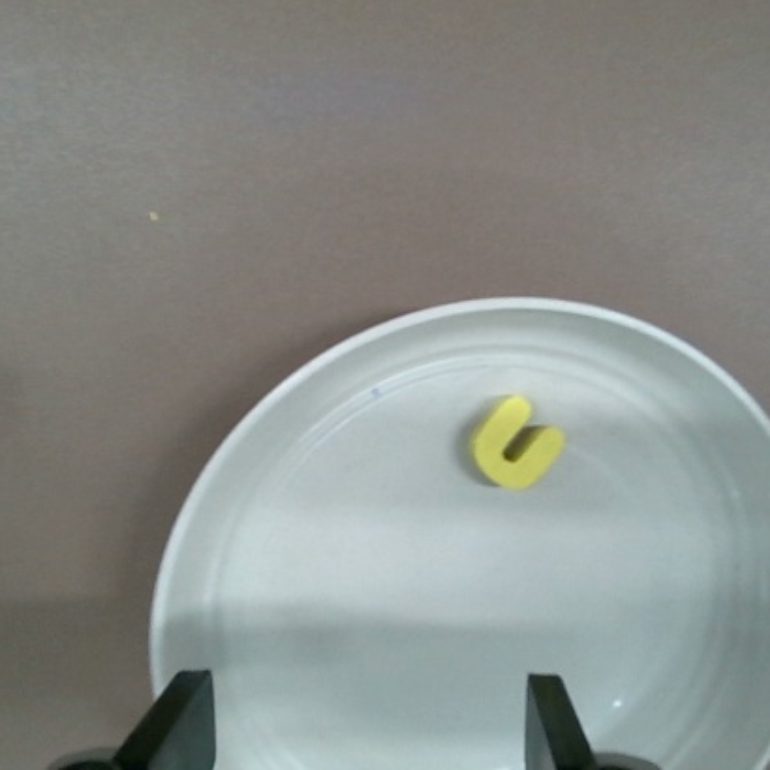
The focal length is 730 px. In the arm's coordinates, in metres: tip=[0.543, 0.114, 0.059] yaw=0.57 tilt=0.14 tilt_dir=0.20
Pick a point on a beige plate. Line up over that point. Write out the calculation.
Beige plate: pixel (286, 742)
Spot straight below the gripper: (358, 603)
Gap right in the image ≈ -0.024 m
Gap up in the image ≈ -0.044 m
Image right, in the arm's axes = (cos(yaw), sin(yaw)) = (cos(0.57), sin(0.57)) = (0.842, 0.540)
Image up, in the arm's axes = (-sin(yaw), cos(yaw)) = (-0.540, 0.842)
Move = gap right · image right + gap up · image up = -0.024 · (0.842, 0.540) + (-0.044) · (-0.540, 0.842) = (0.004, -0.050) m
Target = tip + move = (0.543, 0.114) + (0.004, -0.050) = (0.547, 0.064) m
Length of the move = √(0.004² + (-0.050)²) = 0.050 m
Lined up to begin with (within 0.02 m)? 0.050 ≥ 0.02, so no
